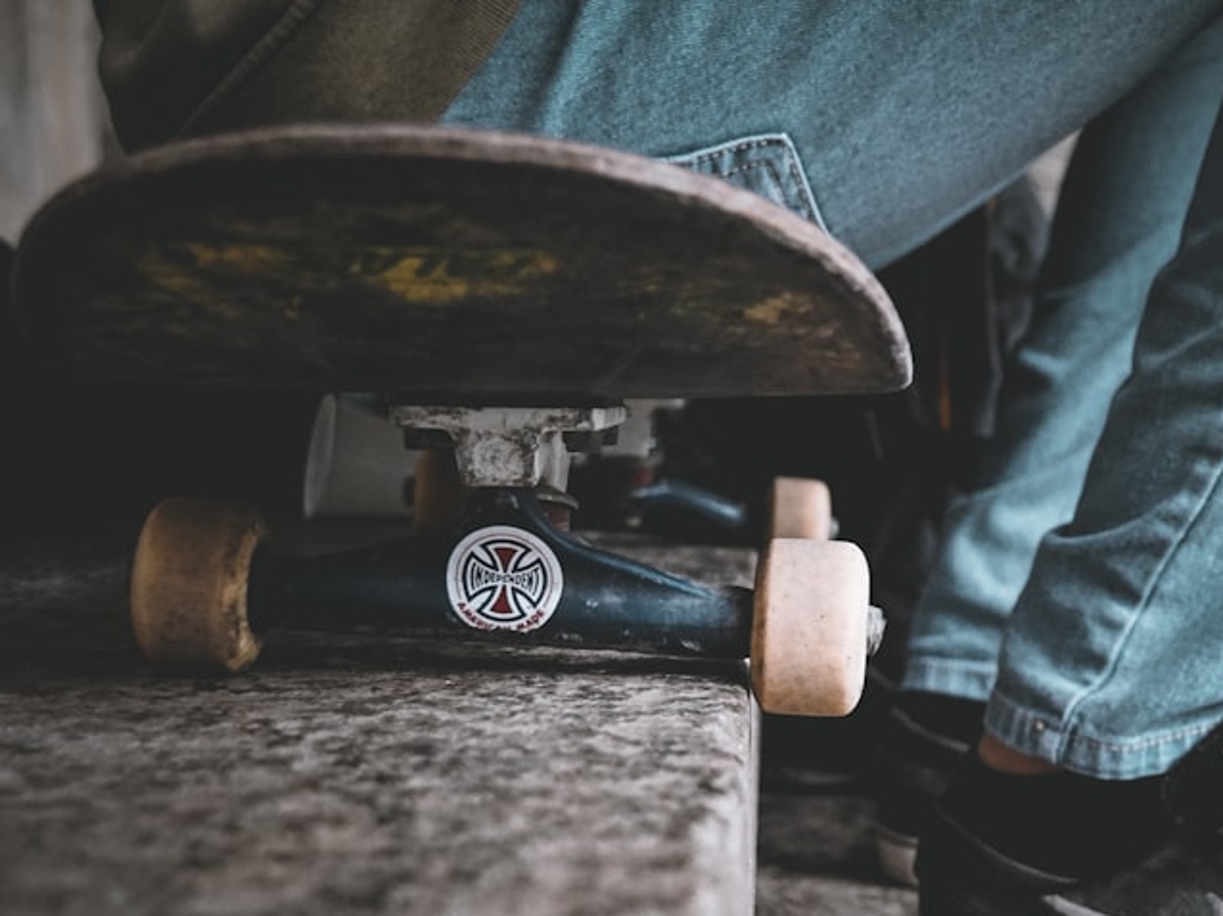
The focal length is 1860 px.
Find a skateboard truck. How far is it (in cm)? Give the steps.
Location: (505, 572)
Edge pixels: (137, 549), (878, 612)
Span in the image = √((878 − 137)² + (612 − 549)²) = 744 px
Physical span ≈ 20.3 cm
Distance from the camera = focal length × physical span / span in the image = 1860 × 20.3 / 744 = 50.8 cm
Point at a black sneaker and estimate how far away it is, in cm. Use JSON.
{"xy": [961, 723], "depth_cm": 68.7}
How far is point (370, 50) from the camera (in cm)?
46.6
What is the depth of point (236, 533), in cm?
48.9
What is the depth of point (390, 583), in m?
0.505
